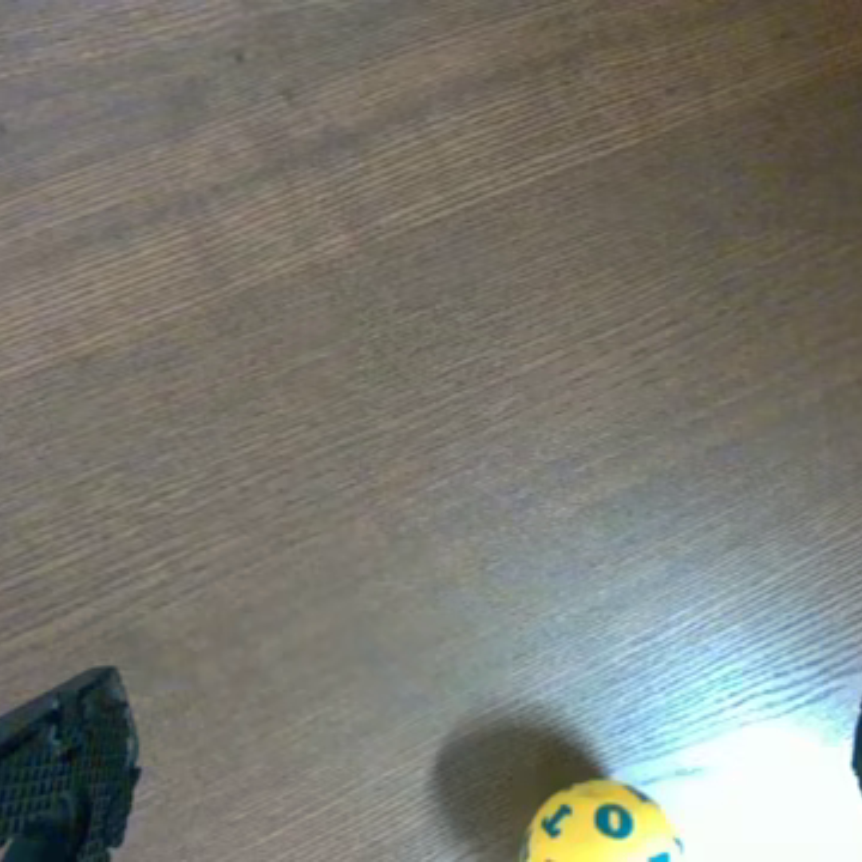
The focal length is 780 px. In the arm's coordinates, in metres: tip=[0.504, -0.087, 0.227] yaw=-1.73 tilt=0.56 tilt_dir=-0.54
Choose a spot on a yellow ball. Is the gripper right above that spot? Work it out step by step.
Yellow ball: pixel (599, 824)
Spot straight below the gripper: (377, 558)
Error right in the picture ~ 0.079 m
Error up in the picture ~ -0.094 m
Picture right, in the arm's axes = (cos(yaw), sin(yaw)) = (cos(-1.73), sin(-1.73)) = (-0.159, -0.987)
Picture up, in the arm's axes = (-sin(yaw), cos(yaw)) = (0.987, -0.159)
Move = error right * picture right + error up * picture up = 0.079 * (-0.159, -0.987) + (-0.094) * (0.987, -0.159) = (-0.105, -0.063) m
Goal = tip + move = (0.504, -0.087) + (-0.105, -0.063) = (0.399, -0.150) m
Distance to move = sqrt((-0.105)**2 + (-0.063)**2) = 0.122 m
Lined up (within 0.02 m)? 0.122 >= 0.02, so no
